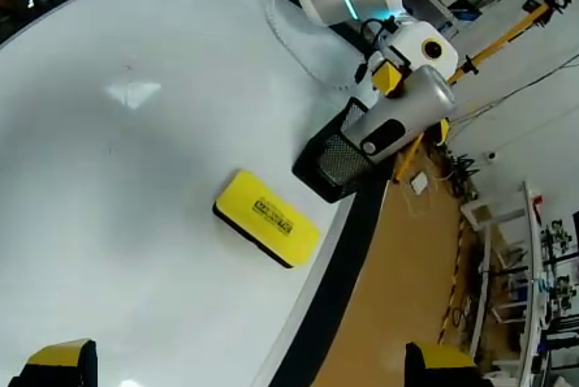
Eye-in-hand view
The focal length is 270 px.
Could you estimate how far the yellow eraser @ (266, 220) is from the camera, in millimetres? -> about 271 millimetres
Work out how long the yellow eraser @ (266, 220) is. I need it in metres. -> about 0.11 metres
